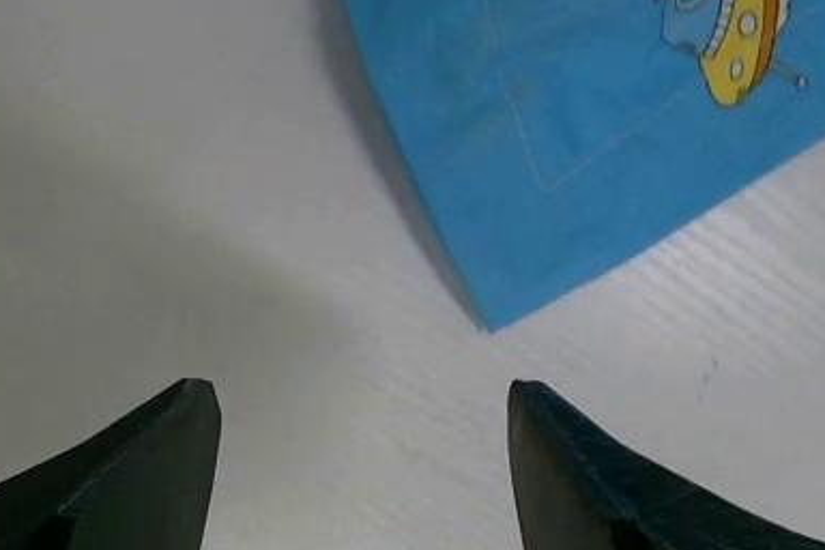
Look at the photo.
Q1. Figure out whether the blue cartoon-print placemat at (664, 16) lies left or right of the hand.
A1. right

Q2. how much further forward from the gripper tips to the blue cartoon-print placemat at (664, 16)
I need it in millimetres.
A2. 90

